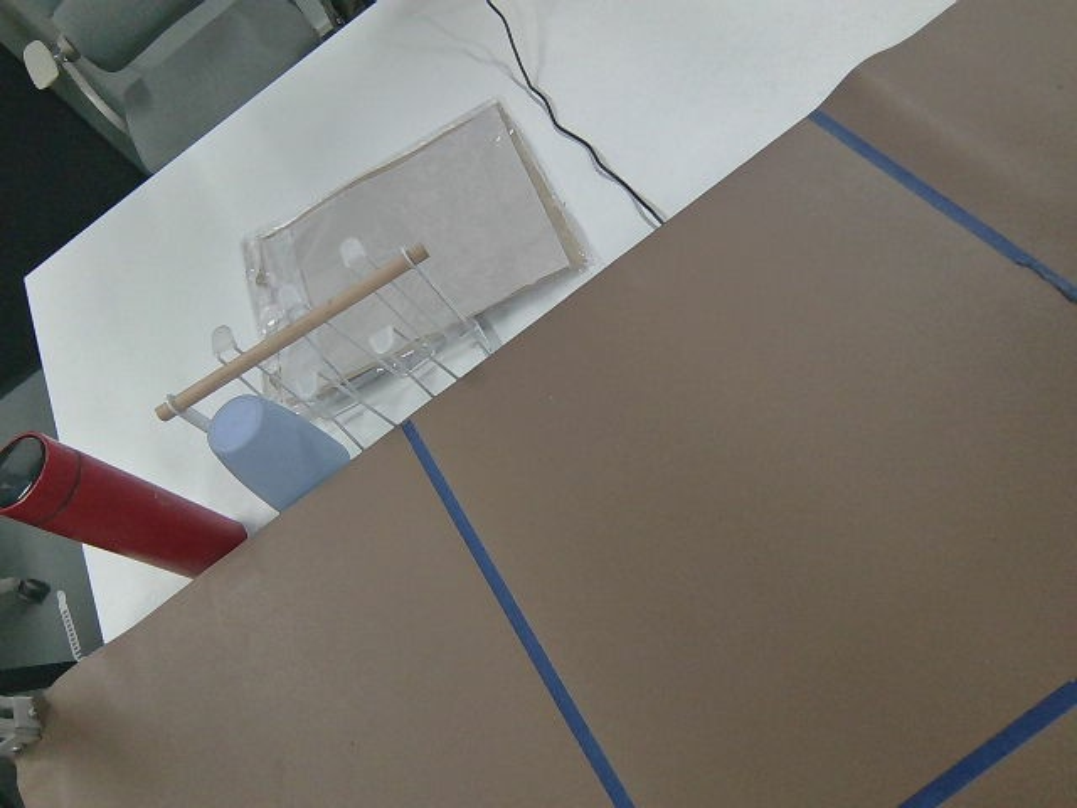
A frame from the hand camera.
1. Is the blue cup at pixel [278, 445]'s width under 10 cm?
Yes.
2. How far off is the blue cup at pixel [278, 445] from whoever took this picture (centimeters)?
About 60.8 cm.
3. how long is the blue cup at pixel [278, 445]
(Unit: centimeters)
9.6 cm or so.
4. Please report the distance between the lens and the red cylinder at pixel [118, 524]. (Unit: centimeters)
60.3 cm or so.
